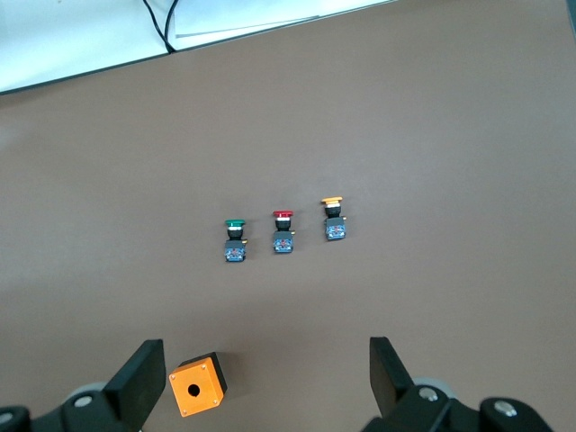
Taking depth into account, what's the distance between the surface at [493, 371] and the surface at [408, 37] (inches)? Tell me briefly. approx 25.8 inches
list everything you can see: Three small figures with coloured tops, an orange and black block with a round dark hole, two black gripper fingers, a brownish-grey surface, and a black cable over a bright area at the top.
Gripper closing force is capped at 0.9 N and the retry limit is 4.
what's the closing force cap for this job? 0.9 N
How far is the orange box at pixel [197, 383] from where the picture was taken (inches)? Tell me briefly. Somewhere near 24.0 inches.
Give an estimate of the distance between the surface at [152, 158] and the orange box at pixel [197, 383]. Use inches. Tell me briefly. 17.1 inches
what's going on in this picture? A gripper is over a plain surface holding three small figures and an orange block, with nothing between its fingers.
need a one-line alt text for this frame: Wrist camera view of three small figures in a row and an orange block on a plain brownish-grey surface, with black gripper fingers at the bottom.
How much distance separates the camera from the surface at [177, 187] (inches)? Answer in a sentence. I'd estimate 27.2 inches.
